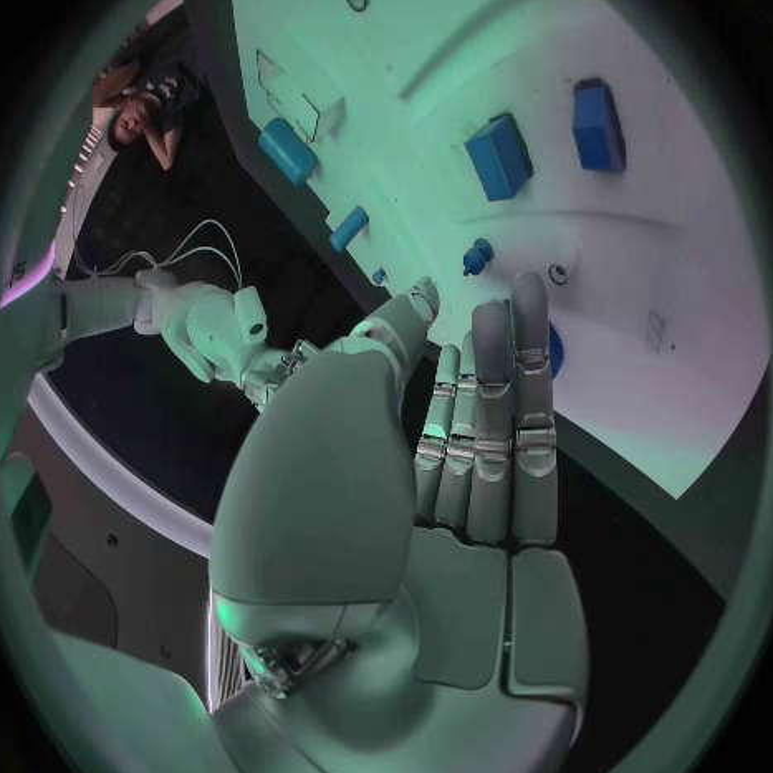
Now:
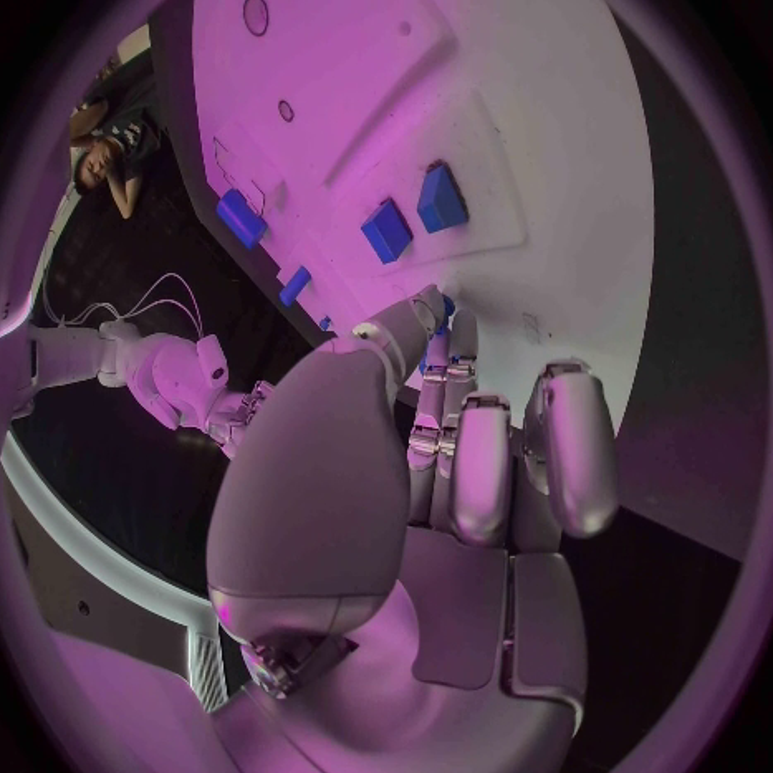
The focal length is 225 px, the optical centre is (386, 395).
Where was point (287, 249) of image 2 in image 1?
[340, 186]
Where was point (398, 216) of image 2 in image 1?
[516, 140]
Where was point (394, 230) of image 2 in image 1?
[513, 158]
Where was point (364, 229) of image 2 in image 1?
[473, 146]
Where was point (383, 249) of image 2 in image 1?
[497, 179]
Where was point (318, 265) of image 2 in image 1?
[379, 205]
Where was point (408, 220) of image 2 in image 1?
[529, 150]
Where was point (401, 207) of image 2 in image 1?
[523, 130]
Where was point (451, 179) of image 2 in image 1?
[611, 109]
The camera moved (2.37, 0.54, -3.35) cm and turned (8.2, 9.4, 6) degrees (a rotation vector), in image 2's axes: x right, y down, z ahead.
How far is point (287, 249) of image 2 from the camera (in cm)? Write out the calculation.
In image 1: (340, 186)
Lens distortion: too large to triangulate
Estimated depth ≈ 23.5 cm
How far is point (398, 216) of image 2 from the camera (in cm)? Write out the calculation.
In image 1: (516, 140)
Lens distortion: too large to triangulate
Estimated depth ≈ 10.3 cm
